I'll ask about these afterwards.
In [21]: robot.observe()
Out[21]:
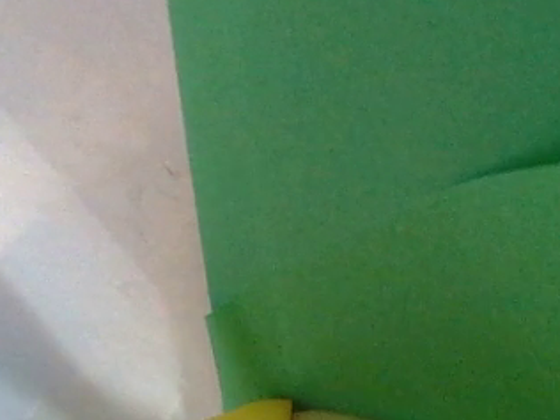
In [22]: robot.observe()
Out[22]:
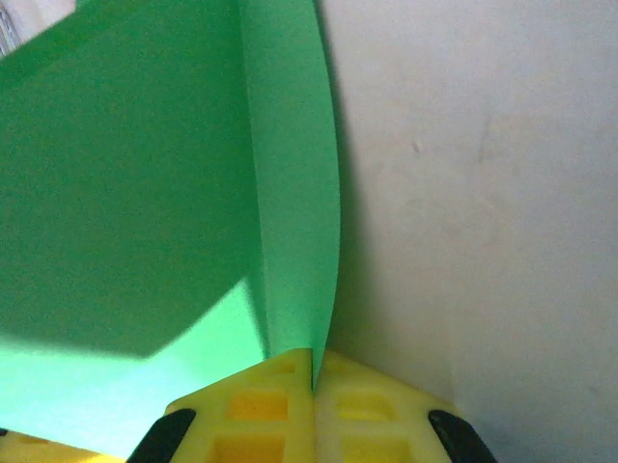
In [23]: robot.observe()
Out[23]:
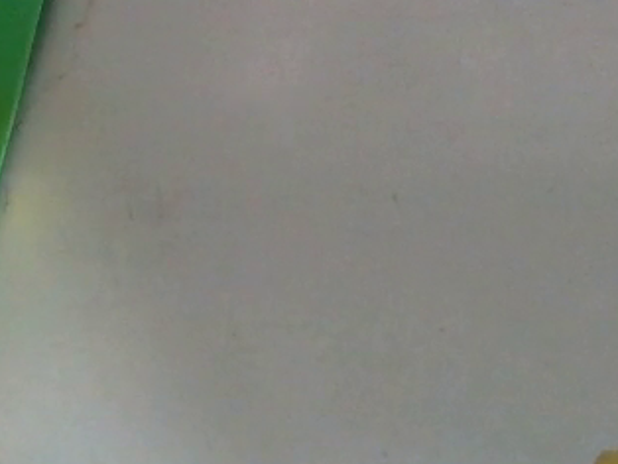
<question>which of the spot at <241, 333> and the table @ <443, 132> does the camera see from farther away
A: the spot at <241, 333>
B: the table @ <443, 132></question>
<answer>A</answer>
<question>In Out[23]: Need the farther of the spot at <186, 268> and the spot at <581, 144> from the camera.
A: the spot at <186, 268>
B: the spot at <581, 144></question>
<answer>A</answer>
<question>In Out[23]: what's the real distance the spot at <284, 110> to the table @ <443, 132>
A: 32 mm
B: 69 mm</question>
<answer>A</answer>
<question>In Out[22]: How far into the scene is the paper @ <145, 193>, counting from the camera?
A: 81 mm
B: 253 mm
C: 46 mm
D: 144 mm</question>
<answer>A</answer>
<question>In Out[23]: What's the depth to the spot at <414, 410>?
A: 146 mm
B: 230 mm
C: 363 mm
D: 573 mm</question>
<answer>A</answer>
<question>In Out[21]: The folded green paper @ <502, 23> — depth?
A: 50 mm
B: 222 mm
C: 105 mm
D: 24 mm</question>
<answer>A</answer>
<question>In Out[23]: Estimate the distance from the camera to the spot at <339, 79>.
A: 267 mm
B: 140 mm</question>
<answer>B</answer>
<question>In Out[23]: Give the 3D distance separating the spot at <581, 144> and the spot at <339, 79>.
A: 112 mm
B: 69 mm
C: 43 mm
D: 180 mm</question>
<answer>C</answer>
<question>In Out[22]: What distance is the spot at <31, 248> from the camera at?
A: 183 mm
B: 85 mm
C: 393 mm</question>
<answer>B</answer>
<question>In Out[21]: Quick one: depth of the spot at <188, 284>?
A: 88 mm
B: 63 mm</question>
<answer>A</answer>
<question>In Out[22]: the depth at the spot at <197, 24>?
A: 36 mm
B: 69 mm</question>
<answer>B</answer>
